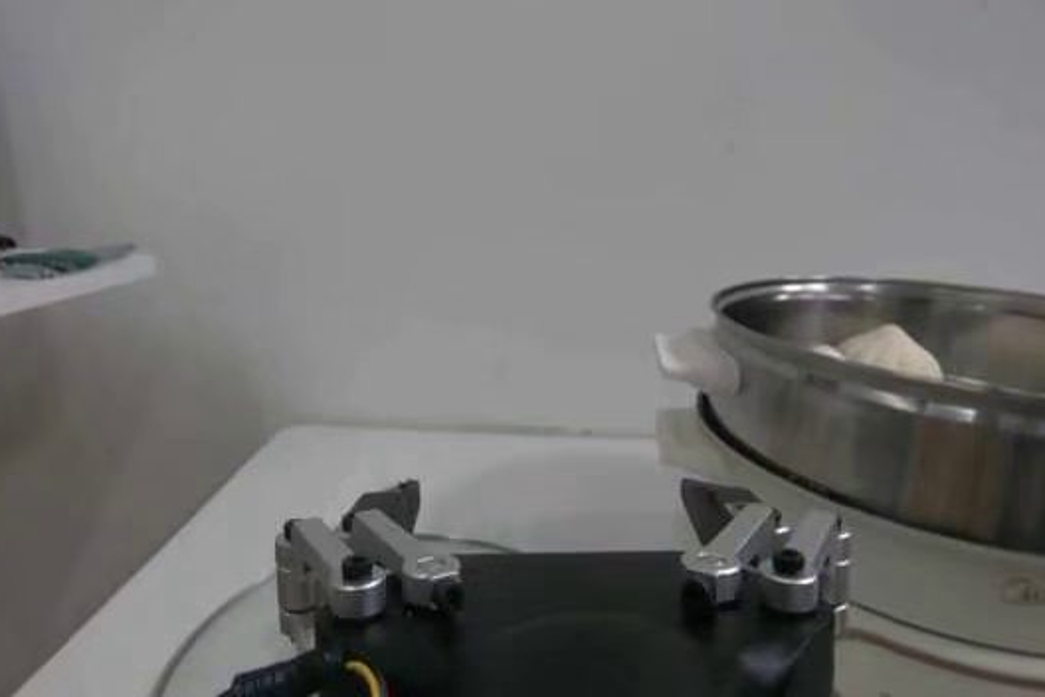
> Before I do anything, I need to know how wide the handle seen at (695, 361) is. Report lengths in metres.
0.044 m
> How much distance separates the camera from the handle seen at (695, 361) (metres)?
0.392 m
